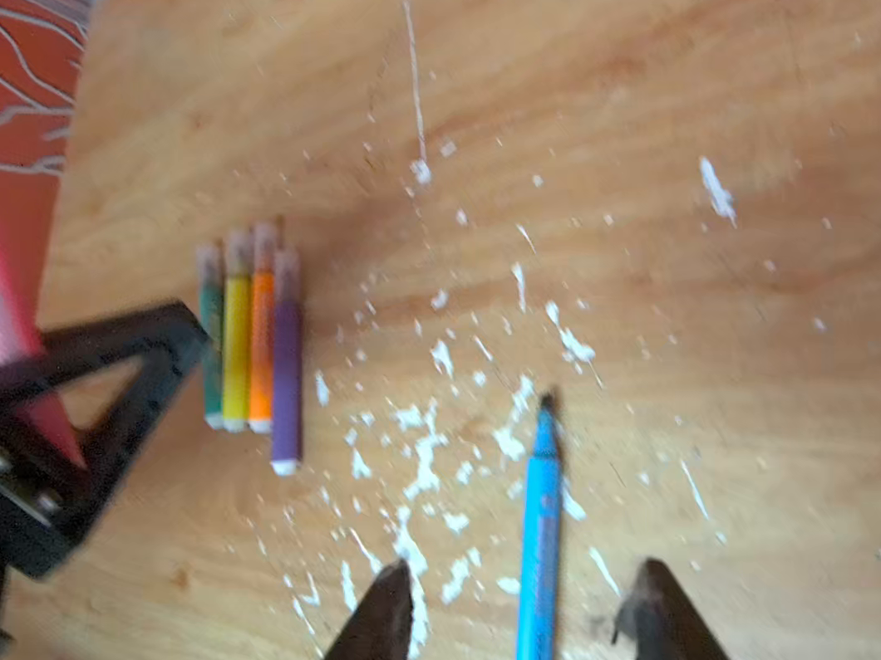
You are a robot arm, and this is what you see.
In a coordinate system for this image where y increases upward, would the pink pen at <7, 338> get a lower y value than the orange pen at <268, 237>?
yes
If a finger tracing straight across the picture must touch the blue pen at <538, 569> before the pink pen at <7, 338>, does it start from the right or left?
right
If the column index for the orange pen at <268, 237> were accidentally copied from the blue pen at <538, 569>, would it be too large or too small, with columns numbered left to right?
too large
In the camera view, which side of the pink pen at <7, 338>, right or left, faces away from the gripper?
left
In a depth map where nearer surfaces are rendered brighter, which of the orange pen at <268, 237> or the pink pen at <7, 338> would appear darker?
the orange pen
